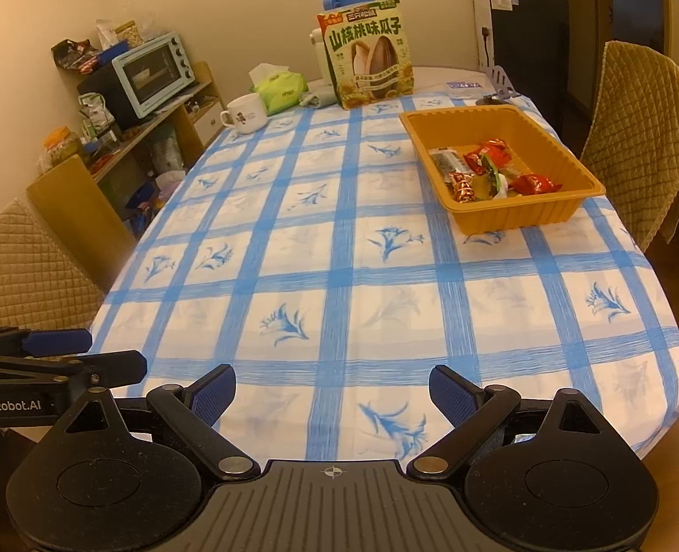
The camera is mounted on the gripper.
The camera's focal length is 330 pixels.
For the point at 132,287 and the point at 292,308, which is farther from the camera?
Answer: As for the point at 132,287 and the point at 292,308, the farther away is the point at 132,287.
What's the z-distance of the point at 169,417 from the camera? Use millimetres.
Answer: The range from the camera to the point at 169,417 is 68 millimeters.
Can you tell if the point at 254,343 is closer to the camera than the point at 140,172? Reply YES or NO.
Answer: YES
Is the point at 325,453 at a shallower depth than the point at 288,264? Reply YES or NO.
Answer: YES
